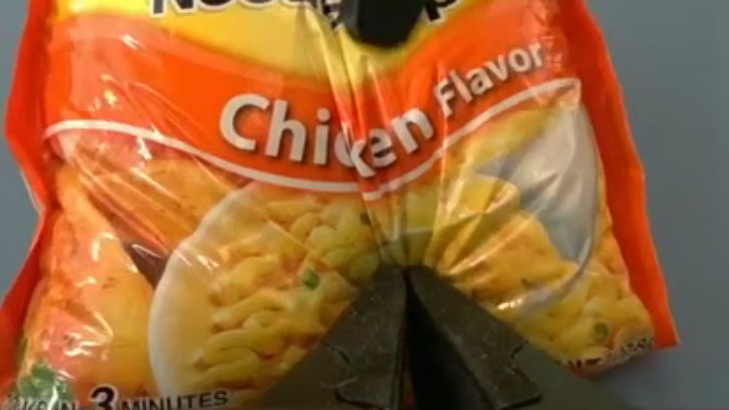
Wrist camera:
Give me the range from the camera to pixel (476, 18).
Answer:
Around 10.6 centimetres
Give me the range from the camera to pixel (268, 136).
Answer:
Around 9.9 centimetres
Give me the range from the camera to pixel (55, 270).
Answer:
Around 9.6 centimetres
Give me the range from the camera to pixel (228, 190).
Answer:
Around 9.8 centimetres
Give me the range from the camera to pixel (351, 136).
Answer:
Around 10.2 centimetres
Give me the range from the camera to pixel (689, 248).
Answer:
Around 11.5 centimetres
